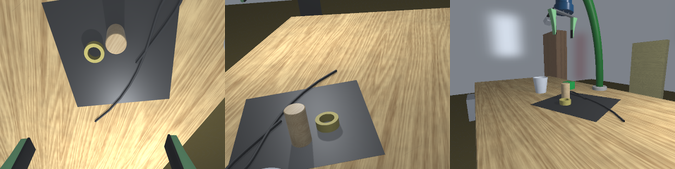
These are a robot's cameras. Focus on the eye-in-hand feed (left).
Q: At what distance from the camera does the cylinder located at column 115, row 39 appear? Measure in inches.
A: I'd say 11 inches.
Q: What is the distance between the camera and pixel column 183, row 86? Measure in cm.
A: It's roughly 43 centimeters from the lens.
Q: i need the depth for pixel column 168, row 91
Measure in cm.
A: Depth: 44 centimeters.
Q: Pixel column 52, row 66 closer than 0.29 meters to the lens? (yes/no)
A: No.
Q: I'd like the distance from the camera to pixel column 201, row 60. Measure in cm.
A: 39 centimeters or so.
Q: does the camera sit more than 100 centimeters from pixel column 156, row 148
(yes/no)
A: No.
